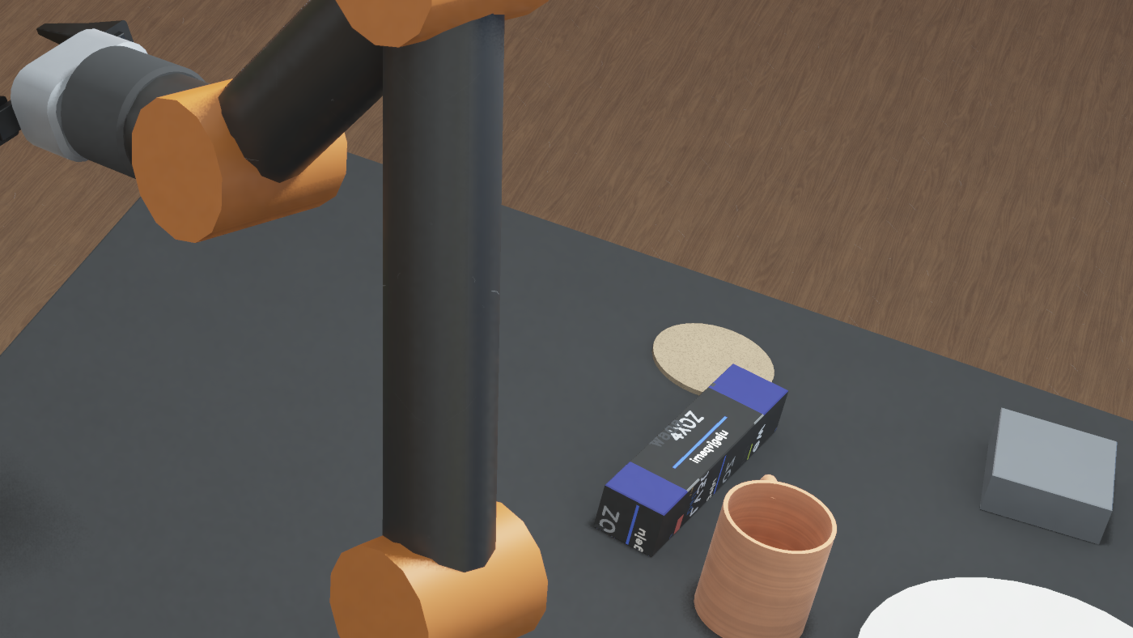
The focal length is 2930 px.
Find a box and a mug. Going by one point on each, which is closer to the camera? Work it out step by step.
Box: pixel (1050, 476), depth ≈ 213.3 cm
Mug: pixel (765, 561), depth ≈ 191.0 cm
Comparison: 191.0 < 213.3
Answer: mug
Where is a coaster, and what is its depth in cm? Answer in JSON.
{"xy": [706, 355], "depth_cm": 222.0}
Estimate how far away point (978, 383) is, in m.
2.28
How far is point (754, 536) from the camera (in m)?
1.99
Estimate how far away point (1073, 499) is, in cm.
211.7
